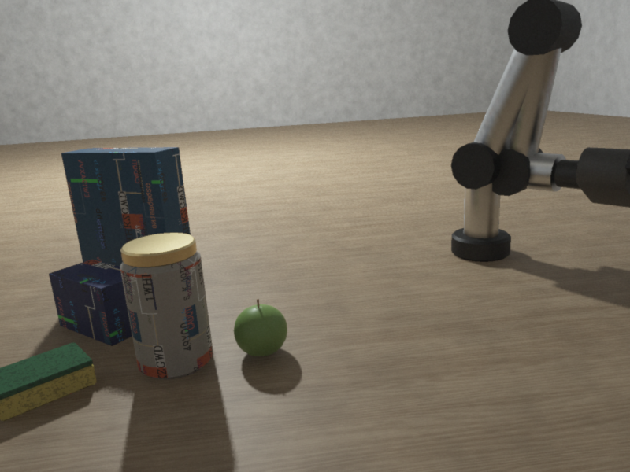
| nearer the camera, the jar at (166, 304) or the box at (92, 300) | the jar |
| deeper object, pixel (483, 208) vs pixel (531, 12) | pixel (483, 208) |
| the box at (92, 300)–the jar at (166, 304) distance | 6.4in |
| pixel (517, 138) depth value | 30.7in |
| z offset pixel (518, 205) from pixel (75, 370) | 25.3in |
